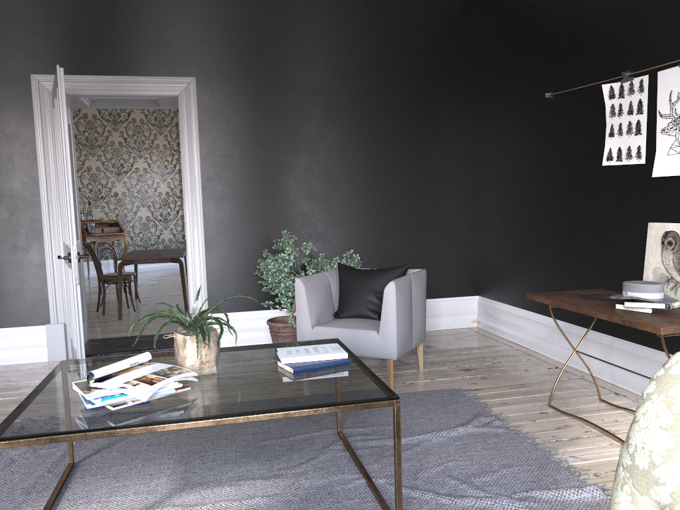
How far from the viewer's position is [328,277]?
457 centimetres

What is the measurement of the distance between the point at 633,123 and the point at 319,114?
2861 mm

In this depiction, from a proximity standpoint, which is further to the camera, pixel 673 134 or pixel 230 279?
pixel 230 279

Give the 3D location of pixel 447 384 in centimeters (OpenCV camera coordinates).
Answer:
(77, 85, 425)

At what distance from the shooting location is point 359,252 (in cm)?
591

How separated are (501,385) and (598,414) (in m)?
0.76

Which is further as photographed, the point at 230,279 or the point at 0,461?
the point at 230,279

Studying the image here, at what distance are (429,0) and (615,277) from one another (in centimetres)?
337

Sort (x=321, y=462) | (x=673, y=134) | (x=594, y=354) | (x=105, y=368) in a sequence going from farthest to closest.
(x=594, y=354) > (x=673, y=134) > (x=321, y=462) > (x=105, y=368)

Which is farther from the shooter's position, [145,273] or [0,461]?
[145,273]

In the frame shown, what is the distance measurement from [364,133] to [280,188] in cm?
100

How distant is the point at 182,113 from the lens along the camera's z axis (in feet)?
17.8

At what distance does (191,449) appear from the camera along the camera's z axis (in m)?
3.21

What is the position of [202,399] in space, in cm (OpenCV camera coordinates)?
(-54, 52, 230)

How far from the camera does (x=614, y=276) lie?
4.13m

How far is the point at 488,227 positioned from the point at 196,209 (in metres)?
2.87

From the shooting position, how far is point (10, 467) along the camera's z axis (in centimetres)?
305

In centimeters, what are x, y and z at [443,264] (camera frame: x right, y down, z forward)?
(107, -2, 612)

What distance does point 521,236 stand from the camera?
17.5ft

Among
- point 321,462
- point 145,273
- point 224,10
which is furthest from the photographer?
point 145,273

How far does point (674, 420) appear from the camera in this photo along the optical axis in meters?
1.22

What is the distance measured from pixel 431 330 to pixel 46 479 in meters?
4.02

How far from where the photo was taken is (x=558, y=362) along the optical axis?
4.74 meters
